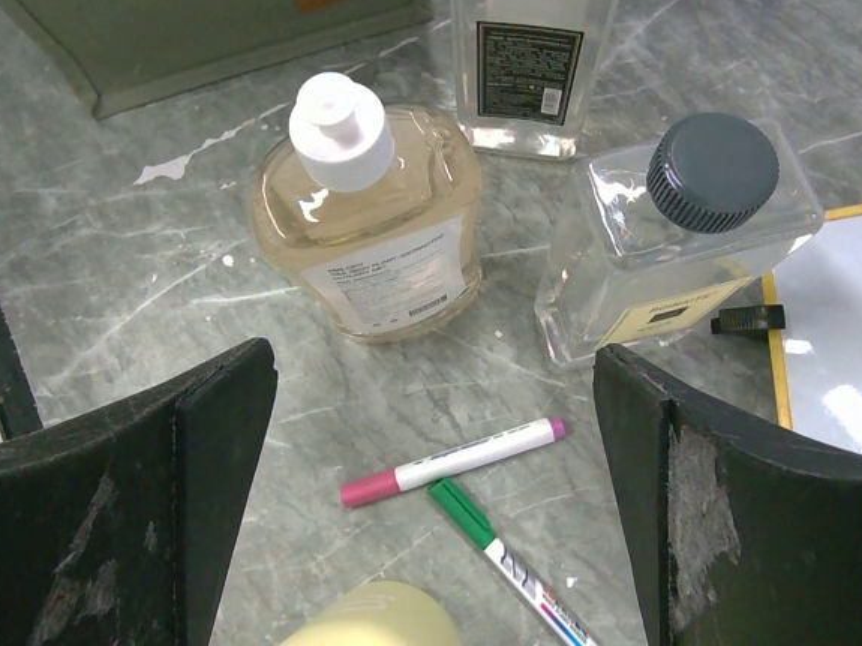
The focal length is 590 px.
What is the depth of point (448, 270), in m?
0.27
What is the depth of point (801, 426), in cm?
28.9
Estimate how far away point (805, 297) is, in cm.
30.4
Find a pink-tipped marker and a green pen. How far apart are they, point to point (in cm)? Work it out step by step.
Pink-tipped marker: at (526, 436), depth ≈ 31.2 cm
Green pen: at (450, 496), depth ≈ 30.3 cm
Offset in the image plane ≈ 4.9 cm
Depth offset = 31.2 − 30.3 = 0.9 cm
Straight-line distance = √(offset in the image plane² + depth offset²) = √(4.9² + 0.9²) = 5.0 cm
